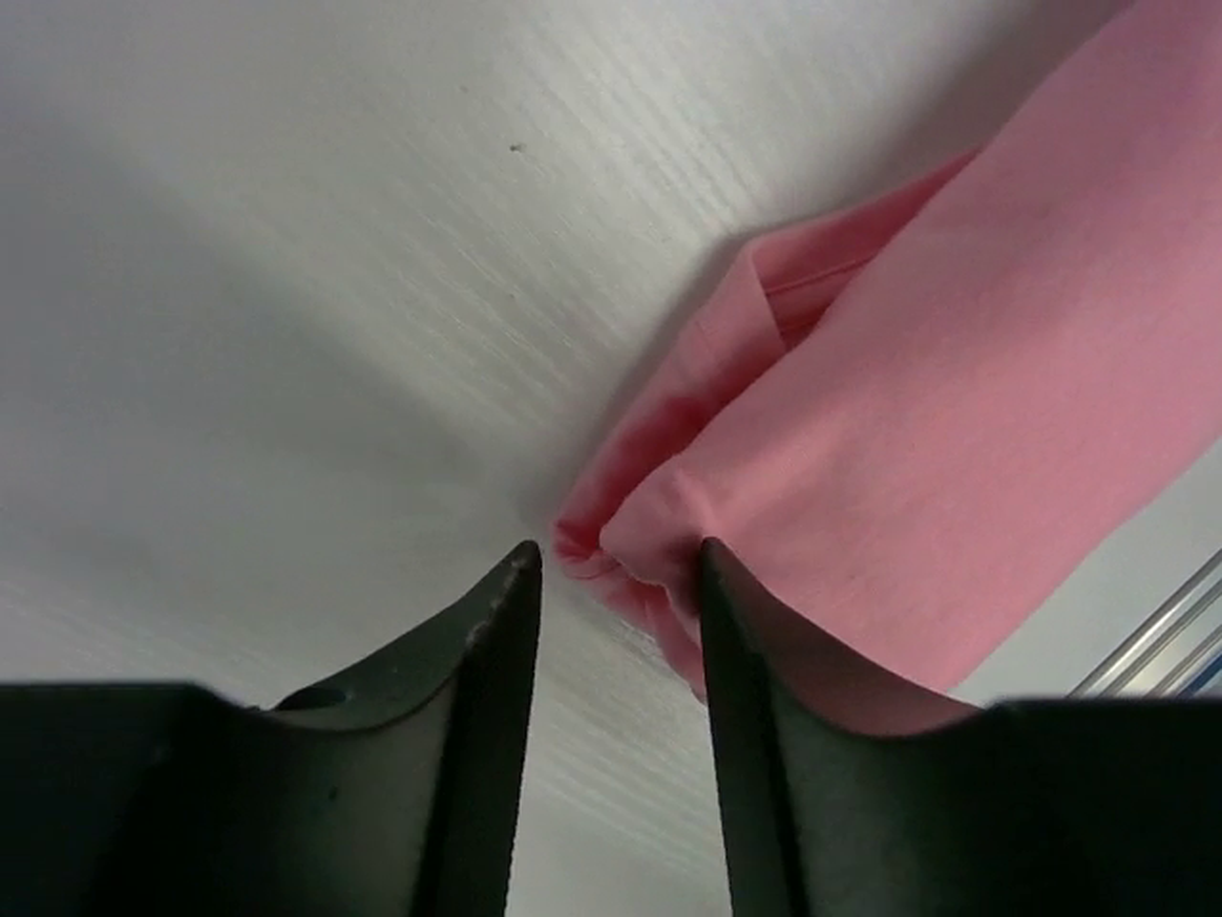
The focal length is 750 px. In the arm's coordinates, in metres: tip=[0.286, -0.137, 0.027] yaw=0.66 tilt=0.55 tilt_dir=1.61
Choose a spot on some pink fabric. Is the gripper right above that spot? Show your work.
Pink fabric: at (936, 383)
Spot straight below the gripper: (609, 548)
Offset right in the picture ≈ 0.061 m
Offset up in the picture ≈ 0.033 m
Picture right, in the arm's axes = (cos(yaw), sin(yaw)) = (cos(0.66), sin(0.66)) = (0.790, 0.613)
Picture up, in the arm's axes = (-sin(yaw), cos(yaw)) = (-0.613, 0.790)
Move = offset right × picture right + offset up × picture up = 0.061 × (0.790, 0.613) + 0.033 × (-0.613, 0.790) = (0.028, 0.063) m
Goal = tip + move = (0.286, -0.137) + (0.028, 0.063) = (0.314, -0.074) m
Length of the move = √(0.028² + 0.063²) = 0.069 m
Lined up (within 0.02 m)? 0.069 ≥ 0.02, so no
